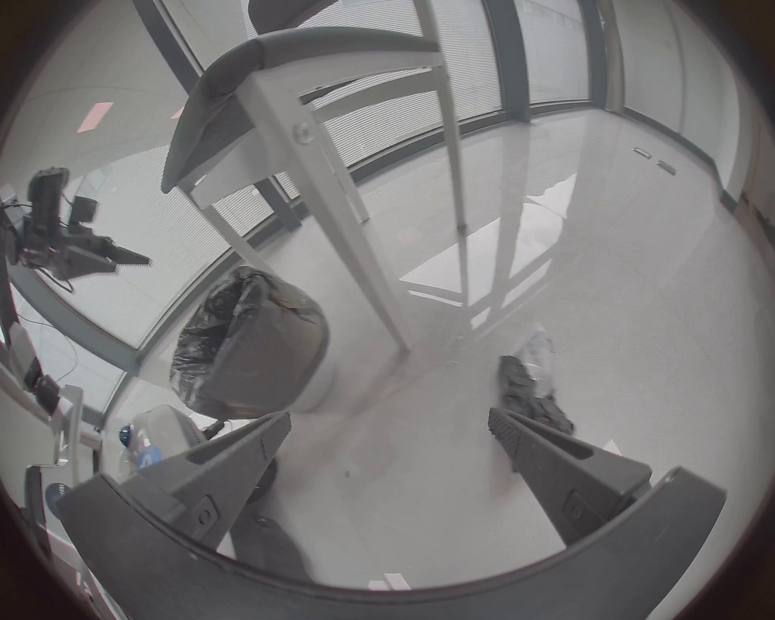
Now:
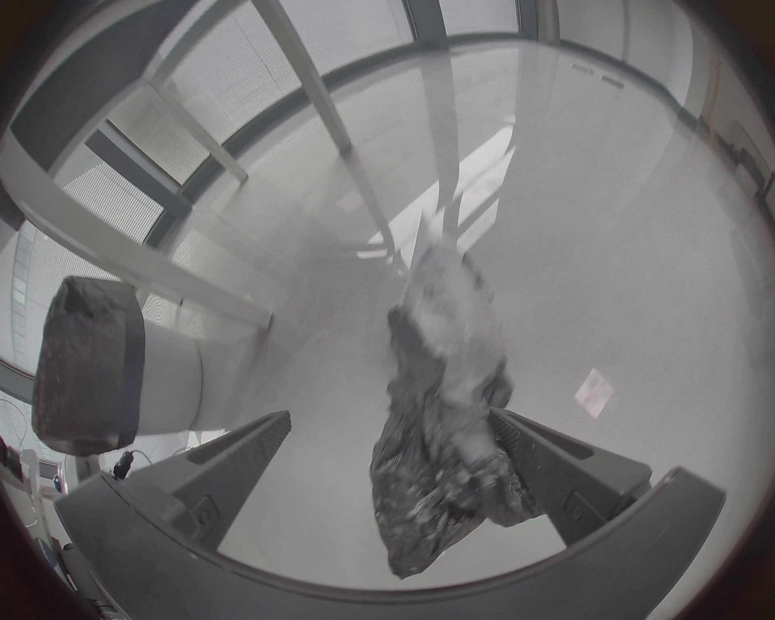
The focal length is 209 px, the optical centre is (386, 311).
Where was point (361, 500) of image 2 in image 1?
[467, 464]
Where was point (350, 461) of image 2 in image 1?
[465, 439]
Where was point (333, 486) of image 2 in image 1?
[450, 455]
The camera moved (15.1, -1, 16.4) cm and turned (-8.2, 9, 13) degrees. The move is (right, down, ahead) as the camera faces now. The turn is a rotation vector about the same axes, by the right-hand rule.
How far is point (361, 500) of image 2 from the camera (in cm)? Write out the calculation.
Match in image 1: (467, 464)
Lens distortion: too large to triangulate
Estimated depth ≈ 15.5 cm
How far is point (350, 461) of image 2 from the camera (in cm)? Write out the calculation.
Match in image 1: (465, 439)
Lens distortion: too large to triangulate
Estimated depth ≈ 17.1 cm
